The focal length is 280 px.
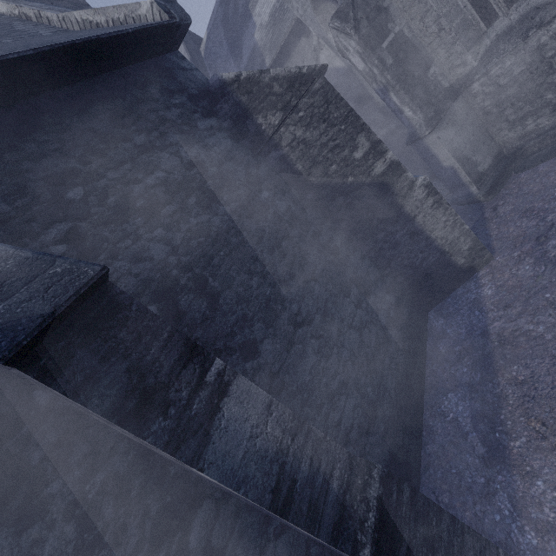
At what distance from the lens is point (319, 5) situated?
7.32 m

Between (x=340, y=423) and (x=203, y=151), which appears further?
(x=203, y=151)

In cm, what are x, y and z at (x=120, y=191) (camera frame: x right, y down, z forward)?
(-183, -100, 322)

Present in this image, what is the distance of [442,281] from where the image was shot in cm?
576

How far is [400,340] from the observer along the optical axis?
508 cm

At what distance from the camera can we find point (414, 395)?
472cm

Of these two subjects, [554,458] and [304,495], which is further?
[554,458]

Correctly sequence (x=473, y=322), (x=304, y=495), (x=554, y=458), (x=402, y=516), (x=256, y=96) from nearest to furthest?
(x=304, y=495), (x=402, y=516), (x=554, y=458), (x=256, y=96), (x=473, y=322)

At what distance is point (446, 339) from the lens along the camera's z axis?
5.24m

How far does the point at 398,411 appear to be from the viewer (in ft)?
14.3

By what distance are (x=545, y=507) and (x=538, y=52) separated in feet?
24.7

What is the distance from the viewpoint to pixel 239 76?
4.40m

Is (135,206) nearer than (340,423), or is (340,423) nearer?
(135,206)

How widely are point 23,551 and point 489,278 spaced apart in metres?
7.01

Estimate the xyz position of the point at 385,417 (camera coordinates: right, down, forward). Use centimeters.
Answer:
(161, 209, 416)

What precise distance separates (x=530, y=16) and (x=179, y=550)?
9.48 meters

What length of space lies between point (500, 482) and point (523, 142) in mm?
7087

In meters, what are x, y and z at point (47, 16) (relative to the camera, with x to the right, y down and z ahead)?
(-3.92, -4.43, 4.72)

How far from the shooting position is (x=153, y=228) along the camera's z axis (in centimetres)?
327

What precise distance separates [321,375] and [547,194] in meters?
5.93

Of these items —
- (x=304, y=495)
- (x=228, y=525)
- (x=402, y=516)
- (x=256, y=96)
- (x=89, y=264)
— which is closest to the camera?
(x=89, y=264)

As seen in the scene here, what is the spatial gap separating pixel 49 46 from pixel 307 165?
11.7 ft

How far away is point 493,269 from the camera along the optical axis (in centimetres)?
541
